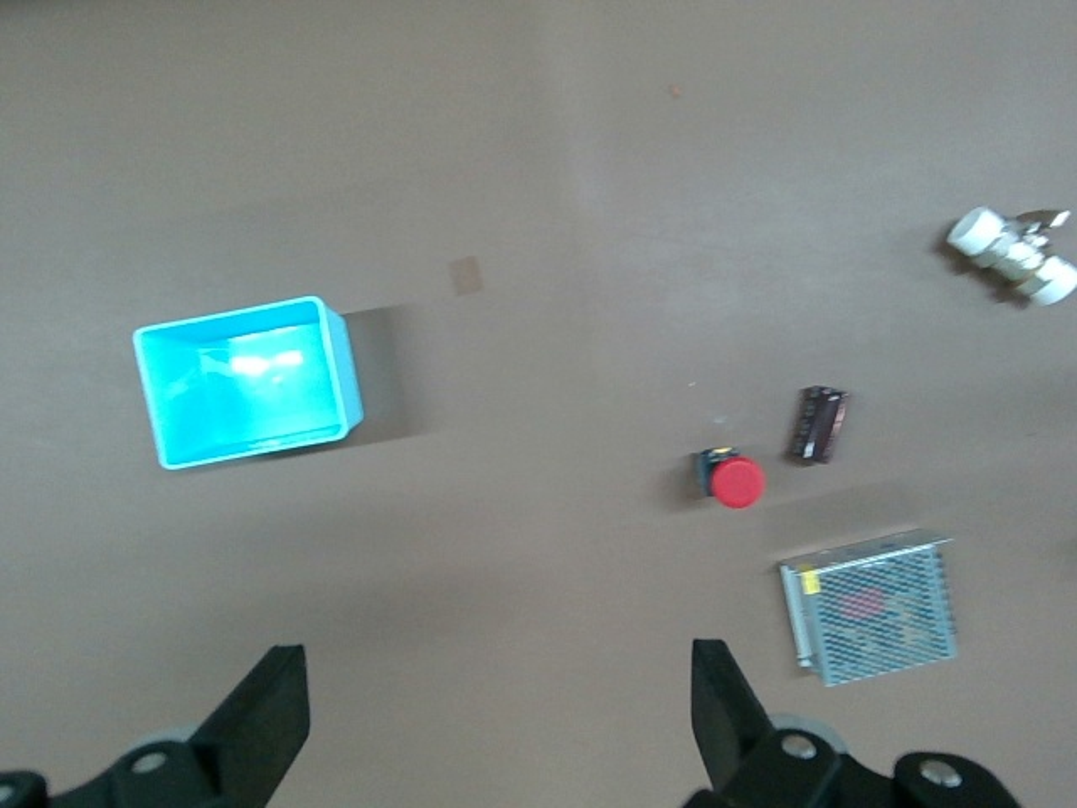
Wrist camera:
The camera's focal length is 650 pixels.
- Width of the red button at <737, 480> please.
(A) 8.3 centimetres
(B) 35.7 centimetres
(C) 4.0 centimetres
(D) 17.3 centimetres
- C
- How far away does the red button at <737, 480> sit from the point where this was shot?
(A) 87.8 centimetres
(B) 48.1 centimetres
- B
